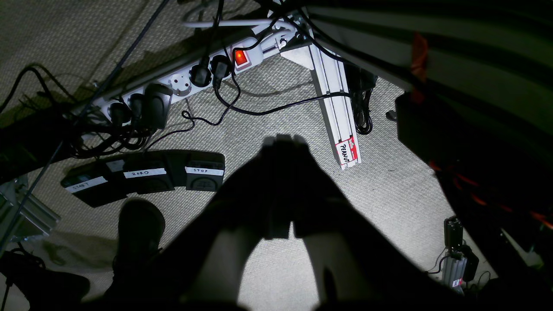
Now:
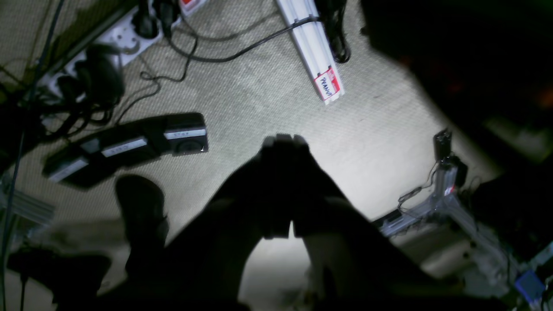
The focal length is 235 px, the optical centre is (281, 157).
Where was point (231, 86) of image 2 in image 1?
[257, 136]
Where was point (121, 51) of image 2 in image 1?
[173, 92]
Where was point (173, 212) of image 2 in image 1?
hidden
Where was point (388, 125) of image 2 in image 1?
[400, 199]
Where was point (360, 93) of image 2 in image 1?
[376, 164]
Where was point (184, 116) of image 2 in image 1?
[207, 154]
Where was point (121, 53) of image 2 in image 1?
[172, 93]
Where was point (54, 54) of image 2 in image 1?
[112, 81]
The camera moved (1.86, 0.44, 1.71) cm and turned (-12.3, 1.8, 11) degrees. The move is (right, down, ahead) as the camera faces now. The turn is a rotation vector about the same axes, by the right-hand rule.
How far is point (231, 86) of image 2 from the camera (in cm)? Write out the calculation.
Match in image 1: (257, 136)
Lens distortion: small
Corrected for the turn = (257, 136) rotated by (12.3, -1.8, -11) degrees = (240, 90)
Parallax in x = 240 - 231 = 9 px, too small to triangulate
Estimated depth: about 58.7 cm
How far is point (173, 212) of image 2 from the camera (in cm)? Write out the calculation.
Match in image 1: hidden, so can't triangulate
Estimated depth: about 84.8 cm
